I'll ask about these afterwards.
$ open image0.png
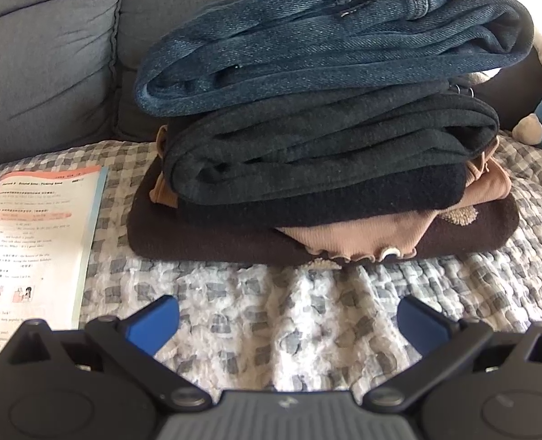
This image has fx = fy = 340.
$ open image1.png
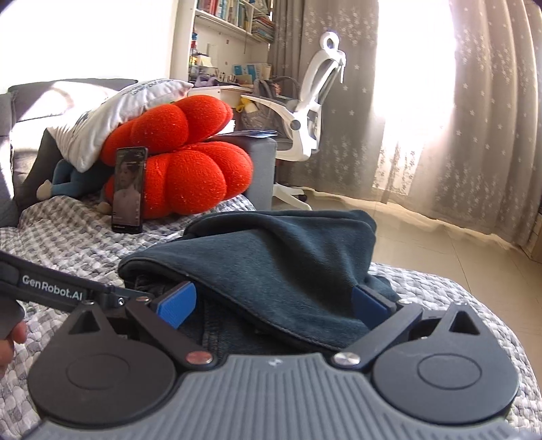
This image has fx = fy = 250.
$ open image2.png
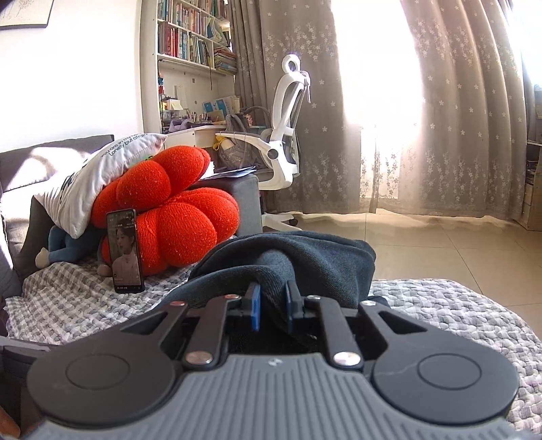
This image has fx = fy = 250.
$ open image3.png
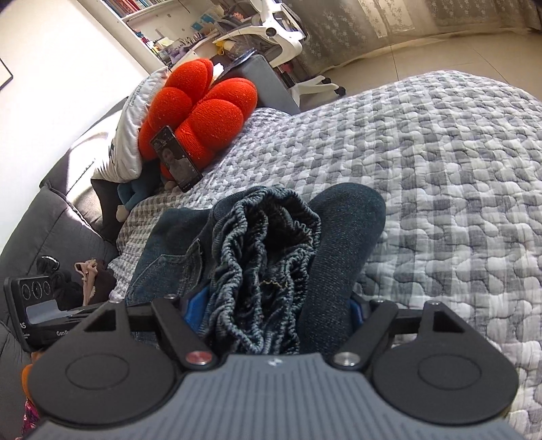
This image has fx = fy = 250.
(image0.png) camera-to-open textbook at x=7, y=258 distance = 10.9 in.
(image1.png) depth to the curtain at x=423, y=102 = 52.5 in.
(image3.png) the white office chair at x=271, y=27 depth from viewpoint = 37.3 in.
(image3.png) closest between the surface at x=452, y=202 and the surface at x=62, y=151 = The surface at x=452, y=202.
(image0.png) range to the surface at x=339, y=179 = 8.3 in.
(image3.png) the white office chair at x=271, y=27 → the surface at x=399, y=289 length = 50.5 in.
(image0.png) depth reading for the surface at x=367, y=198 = 9.3 in.
